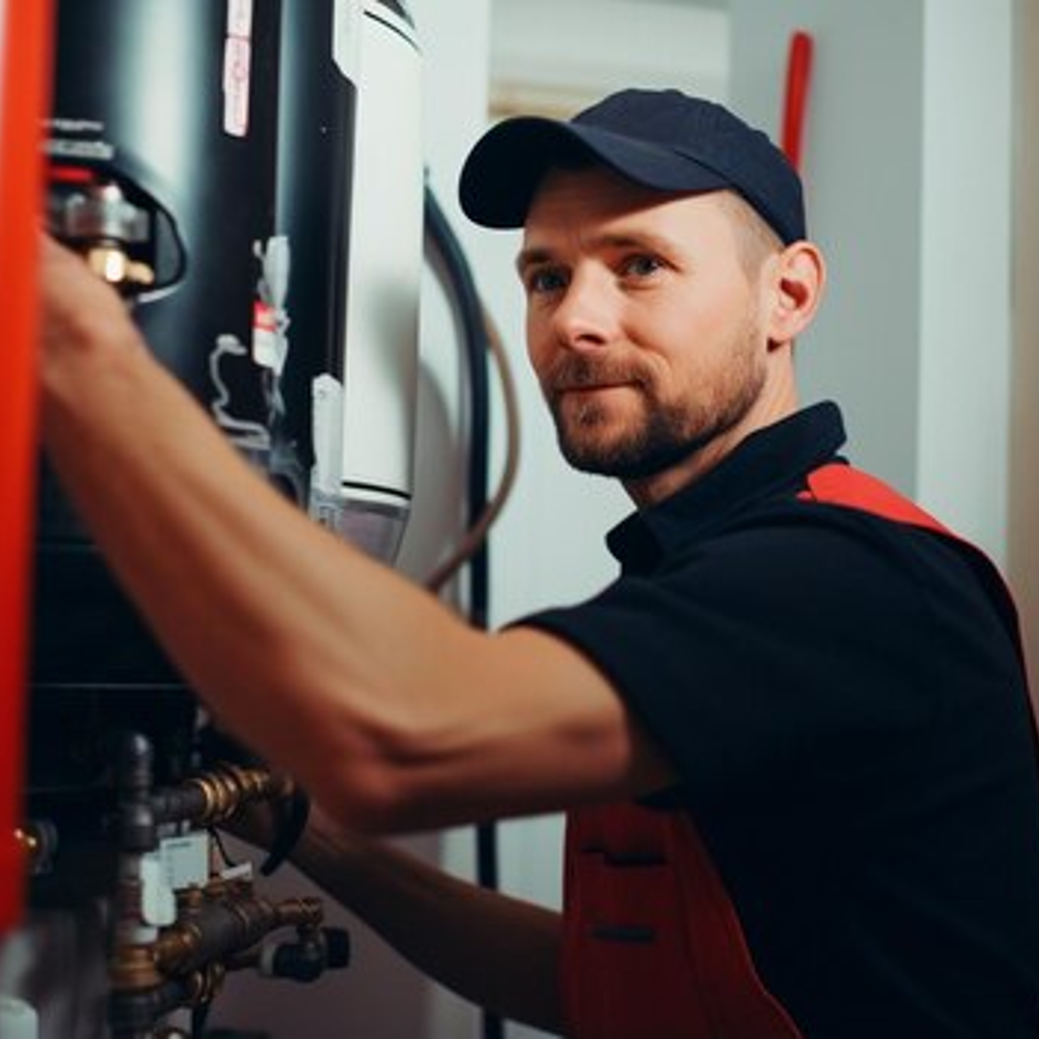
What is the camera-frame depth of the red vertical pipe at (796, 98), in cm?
211.3
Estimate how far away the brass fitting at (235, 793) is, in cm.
105.2
